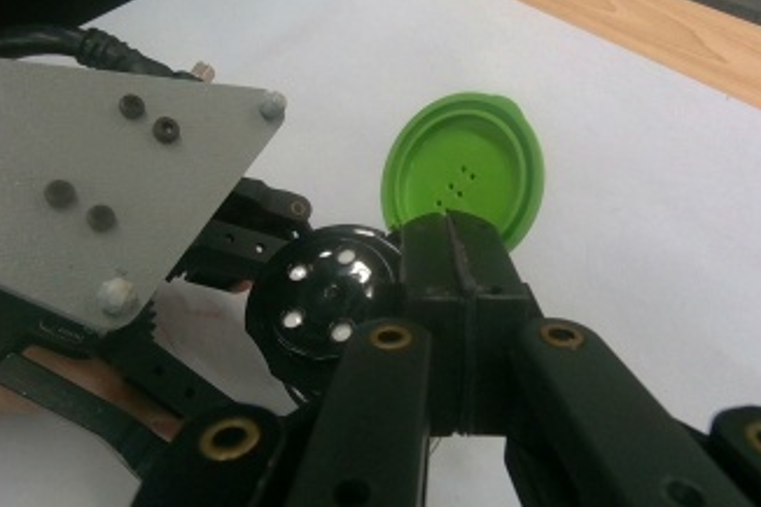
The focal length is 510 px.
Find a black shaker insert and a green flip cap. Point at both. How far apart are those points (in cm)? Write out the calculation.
Black shaker insert: pixel (327, 286), depth ≈ 11.3 cm
Green flip cap: pixel (465, 167), depth ≈ 10.4 cm
Gap across the image ≈ 3.9 cm
Depth gap = 11.3 − 10.4 = 0.9 cm
Total distance = √(gap across the image² + depth gap²) = √(3.9² + 0.9²) = 4.0 cm
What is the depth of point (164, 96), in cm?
9.5
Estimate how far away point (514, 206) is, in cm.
9.7
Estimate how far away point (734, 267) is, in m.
0.215
